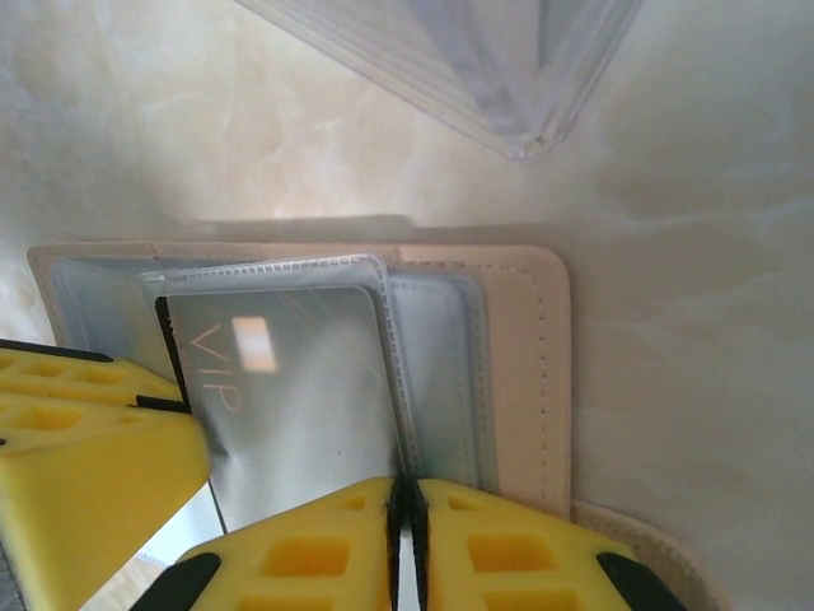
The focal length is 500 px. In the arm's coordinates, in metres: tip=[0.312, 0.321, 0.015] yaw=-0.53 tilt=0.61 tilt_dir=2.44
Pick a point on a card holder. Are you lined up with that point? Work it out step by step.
Card holder: pixel (523, 371)
Where the gripper would land, going straight down: (410, 500)
Offset right in the image ~ 0.018 m
Offset up in the image ~ 0.030 m
Image right, in the arm's axes = (cos(yaw), sin(yaw)) = (cos(-0.53), sin(-0.53)) = (0.863, -0.506)
Image up, in the arm's axes = (-sin(yaw), cos(yaw)) = (0.506, 0.863)
Move = offset right * image right + offset up * image up = 0.018 * (0.863, -0.506) + 0.030 * (0.506, 0.863) = (0.031, 0.017) m
Goal = tip + move = (0.312, 0.321) + (0.031, 0.017) = (0.343, 0.338) m
Length of the move = sqrt(0.031**2 + 0.017**2) = 0.035 m
Lined up (within 0.02 m)? 0.035 >= 0.02, so no
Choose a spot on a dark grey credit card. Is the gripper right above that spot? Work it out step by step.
Dark grey credit card: pixel (298, 382)
Where the gripper would land, going straight down: (410, 500)
Offset right in the image ~ -0.025 m
Offset up in the image ~ 0.018 m
Image right, in the arm's axes = (cos(yaw), sin(yaw)) = (cos(-0.53), sin(-0.53)) = (0.863, -0.506)
Image up, in the arm's axes = (-sin(yaw), cos(yaw)) = (0.506, 0.863)
Move = offset right * image right + offset up * image up = -0.025 * (0.863, -0.506) + 0.018 * (0.506, 0.863) = (-0.012, 0.028) m
Goal = tip + move = (0.312, 0.321) + (-0.012, 0.028) = (0.300, 0.349) m
Length of the move = sqrt((-0.012)**2 + 0.028**2) = 0.030 m
Lined up (within 0.02 m)? 0.030 >= 0.02, so no
